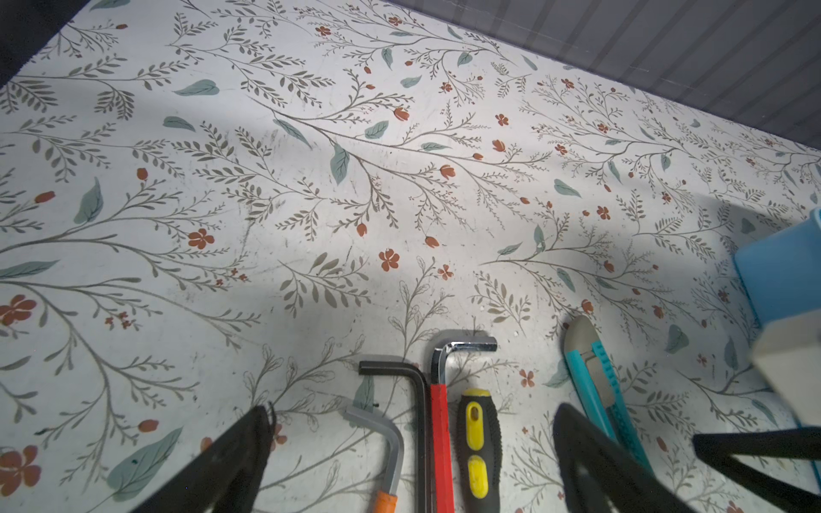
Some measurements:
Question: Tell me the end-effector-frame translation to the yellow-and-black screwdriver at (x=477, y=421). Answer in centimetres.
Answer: right: 4.0 centimetres, then down: 6.9 centimetres, then forward: 4.9 centimetres

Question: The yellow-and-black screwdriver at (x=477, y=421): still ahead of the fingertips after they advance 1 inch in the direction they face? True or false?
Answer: true

